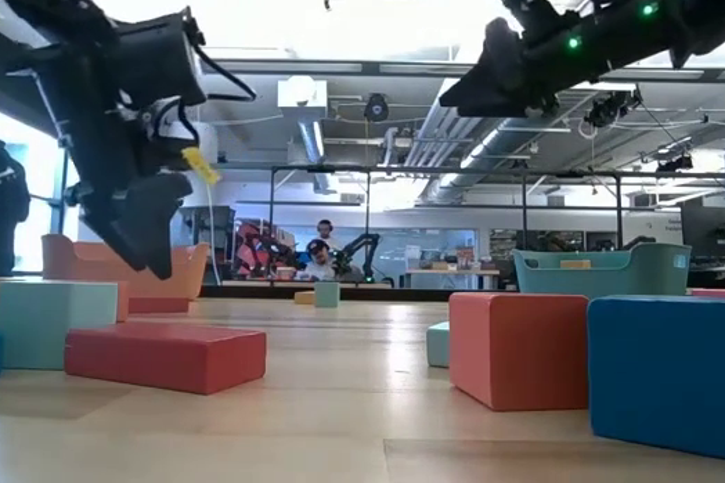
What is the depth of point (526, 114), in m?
0.50
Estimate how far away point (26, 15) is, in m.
0.36
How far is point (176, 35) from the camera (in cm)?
37.1
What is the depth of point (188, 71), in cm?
37.7
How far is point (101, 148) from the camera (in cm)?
38.5
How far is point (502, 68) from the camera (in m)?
0.38
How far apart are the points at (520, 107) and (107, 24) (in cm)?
40.7
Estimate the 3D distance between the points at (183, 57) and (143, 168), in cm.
10.8
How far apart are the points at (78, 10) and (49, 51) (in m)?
0.04
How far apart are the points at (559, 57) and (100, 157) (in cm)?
42.0
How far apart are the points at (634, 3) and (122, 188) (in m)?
0.45
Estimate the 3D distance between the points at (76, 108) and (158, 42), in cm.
8.7
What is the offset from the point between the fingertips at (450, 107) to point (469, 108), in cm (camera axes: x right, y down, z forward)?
2.5, -0.2, 1.1
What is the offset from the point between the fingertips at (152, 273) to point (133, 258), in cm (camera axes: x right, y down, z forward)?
-2.5, -1.5, 1.2
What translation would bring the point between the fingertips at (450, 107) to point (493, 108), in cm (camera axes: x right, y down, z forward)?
4.8, 0.2, 0.0
